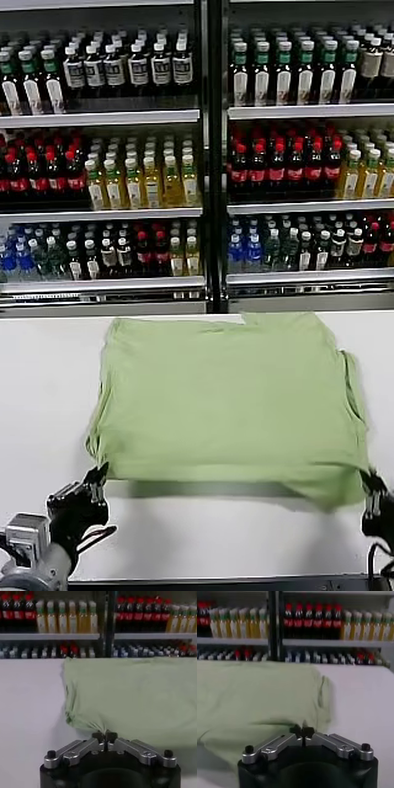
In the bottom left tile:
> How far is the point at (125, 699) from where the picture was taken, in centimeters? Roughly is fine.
41 centimeters
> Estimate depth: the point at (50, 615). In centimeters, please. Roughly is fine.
119 centimeters
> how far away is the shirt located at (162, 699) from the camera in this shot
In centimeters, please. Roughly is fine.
41 centimeters
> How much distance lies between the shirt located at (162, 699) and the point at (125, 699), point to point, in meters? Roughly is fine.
0.09 meters
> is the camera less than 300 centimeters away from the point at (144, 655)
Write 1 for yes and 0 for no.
1
